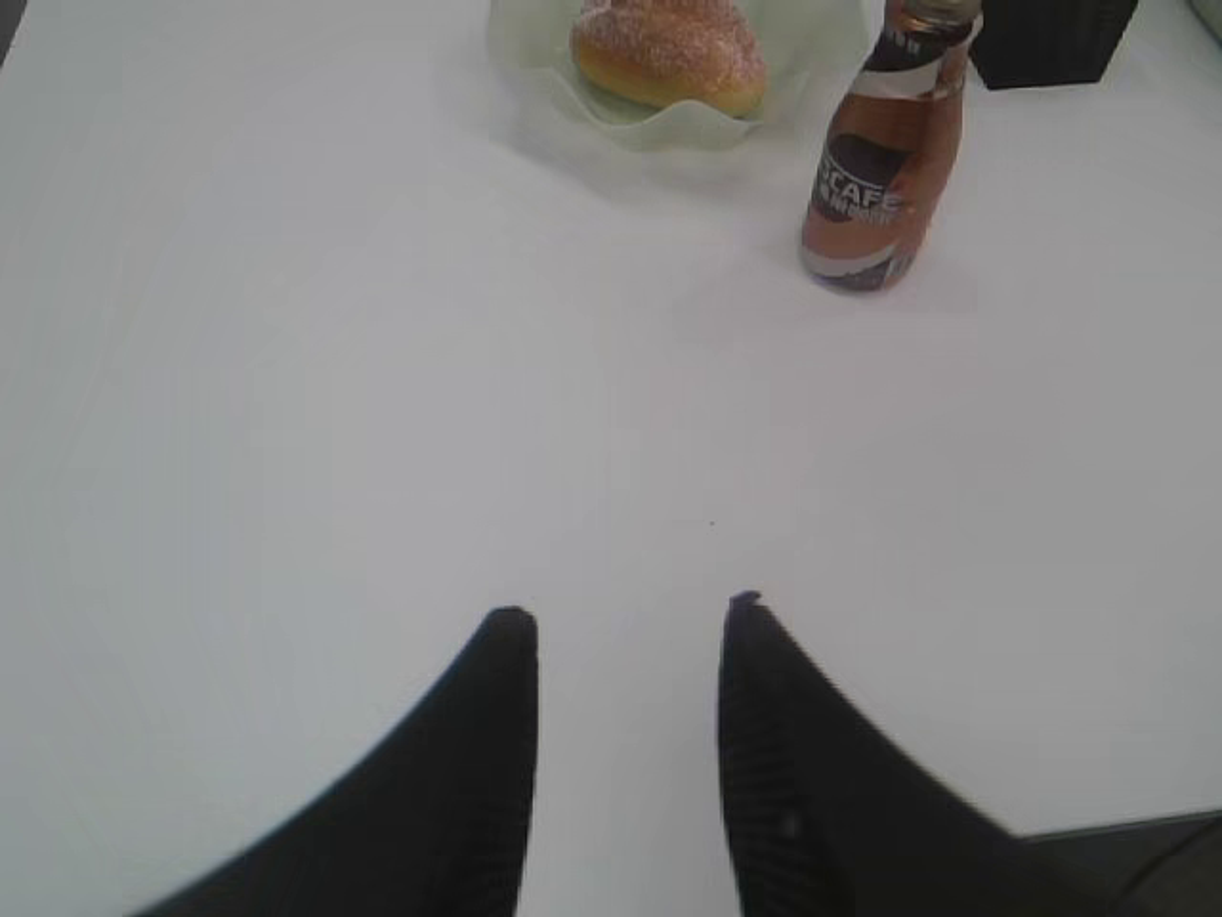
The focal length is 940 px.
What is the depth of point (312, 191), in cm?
48.9
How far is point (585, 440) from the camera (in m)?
0.408
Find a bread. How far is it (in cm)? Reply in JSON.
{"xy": [655, 52], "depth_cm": 48.6}
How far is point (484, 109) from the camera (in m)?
0.529
